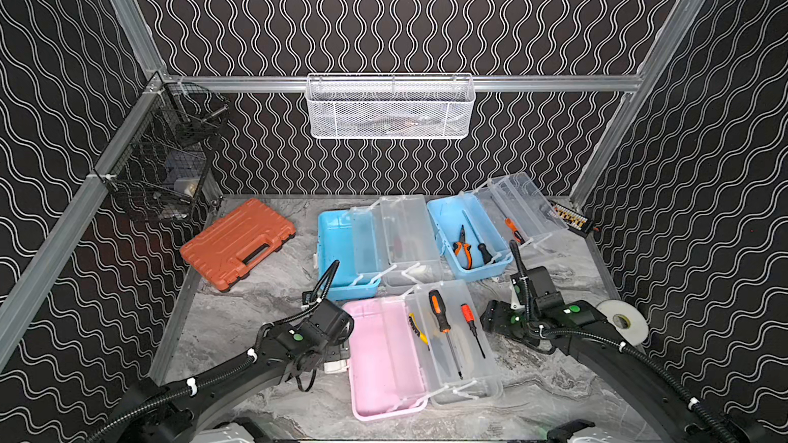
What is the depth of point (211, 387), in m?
0.475
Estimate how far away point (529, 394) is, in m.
0.847
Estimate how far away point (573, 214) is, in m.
1.170
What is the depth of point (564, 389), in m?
0.854
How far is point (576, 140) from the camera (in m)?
1.097
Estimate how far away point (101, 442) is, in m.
0.433
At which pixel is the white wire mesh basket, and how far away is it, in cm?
(336, 105), 86.9 cm
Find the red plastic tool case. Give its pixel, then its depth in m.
(225, 252), 1.028 m
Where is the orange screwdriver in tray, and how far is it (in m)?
(510, 224), 1.035 m
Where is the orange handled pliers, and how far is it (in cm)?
(463, 243), 109.5 cm
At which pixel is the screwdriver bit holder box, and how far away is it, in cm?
(577, 221), 113.7 cm
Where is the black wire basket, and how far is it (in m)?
(165, 162), 0.919 m
